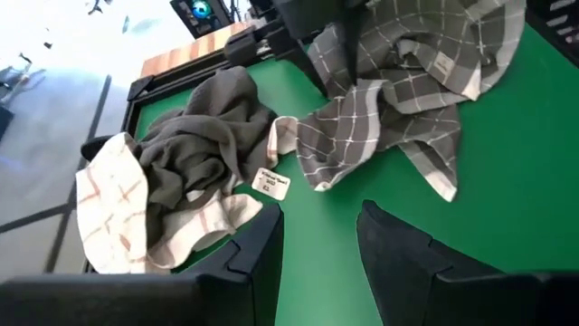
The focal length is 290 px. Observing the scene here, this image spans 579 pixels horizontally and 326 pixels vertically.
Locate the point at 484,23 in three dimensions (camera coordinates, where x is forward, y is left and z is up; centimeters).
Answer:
(40.2, -26.7, 19.7)

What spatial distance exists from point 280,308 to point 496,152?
0.318 metres

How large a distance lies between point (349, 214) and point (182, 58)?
614mm

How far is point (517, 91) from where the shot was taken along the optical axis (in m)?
0.384

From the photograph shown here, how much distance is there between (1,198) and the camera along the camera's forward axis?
2.260 metres

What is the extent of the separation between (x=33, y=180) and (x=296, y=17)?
2860mm

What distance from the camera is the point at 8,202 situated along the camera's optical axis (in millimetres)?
2196

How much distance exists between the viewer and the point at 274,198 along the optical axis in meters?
0.418

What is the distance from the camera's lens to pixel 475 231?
31.6cm

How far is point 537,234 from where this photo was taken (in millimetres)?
296

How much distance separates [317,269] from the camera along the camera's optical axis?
351 millimetres

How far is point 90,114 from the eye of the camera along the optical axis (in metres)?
2.542

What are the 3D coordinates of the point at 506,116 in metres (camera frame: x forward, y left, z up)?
(0.372, -0.274, 0.063)

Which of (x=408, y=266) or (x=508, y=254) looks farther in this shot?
(x=508, y=254)

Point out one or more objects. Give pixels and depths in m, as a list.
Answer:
- dark grey towel (200, 144): 0.403 m

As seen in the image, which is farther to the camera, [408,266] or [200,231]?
[200,231]

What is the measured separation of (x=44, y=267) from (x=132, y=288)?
2.277 m

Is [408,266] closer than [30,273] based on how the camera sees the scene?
Yes
